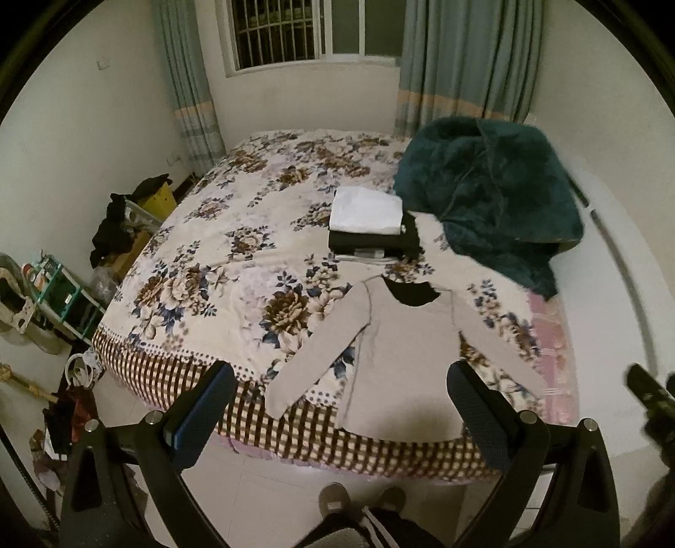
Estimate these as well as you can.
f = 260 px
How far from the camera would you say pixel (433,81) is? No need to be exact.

Around 1.15 meters.

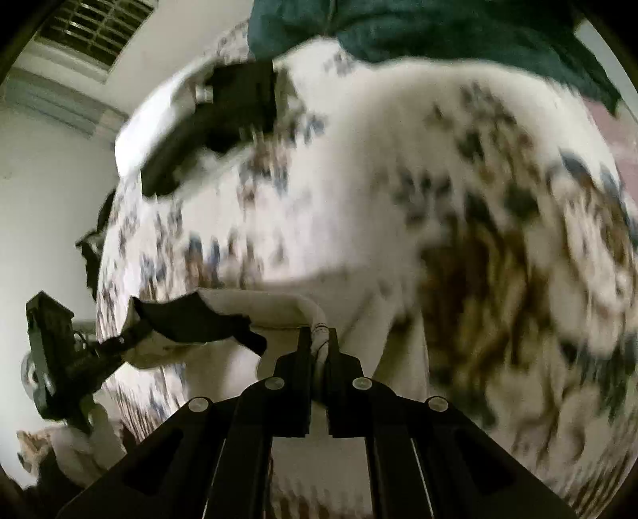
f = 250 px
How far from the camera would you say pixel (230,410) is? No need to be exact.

Around 0.07 meters.

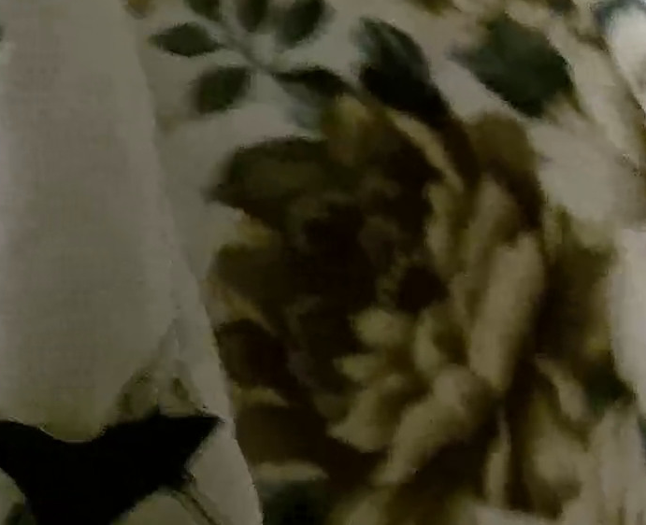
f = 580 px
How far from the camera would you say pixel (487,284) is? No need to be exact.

Around 0.18 meters.

